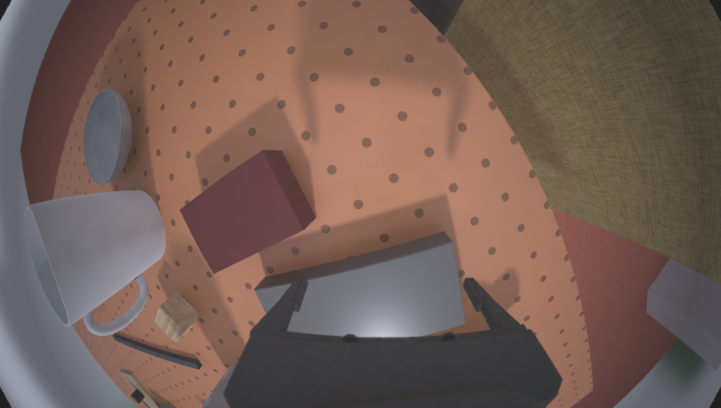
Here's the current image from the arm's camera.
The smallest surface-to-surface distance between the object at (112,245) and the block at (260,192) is 6 cm.
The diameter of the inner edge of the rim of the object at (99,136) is 10 cm.
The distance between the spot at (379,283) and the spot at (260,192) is 10 cm.
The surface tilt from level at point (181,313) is 90°.
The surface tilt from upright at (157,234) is 7°.
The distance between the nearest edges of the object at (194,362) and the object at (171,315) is 6 cm.
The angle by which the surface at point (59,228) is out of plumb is 2°.
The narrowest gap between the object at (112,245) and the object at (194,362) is 11 cm.
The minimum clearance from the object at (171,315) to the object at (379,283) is 10 cm.
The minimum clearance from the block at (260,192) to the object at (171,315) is 10 cm.
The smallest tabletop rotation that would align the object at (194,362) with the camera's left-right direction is 10°.
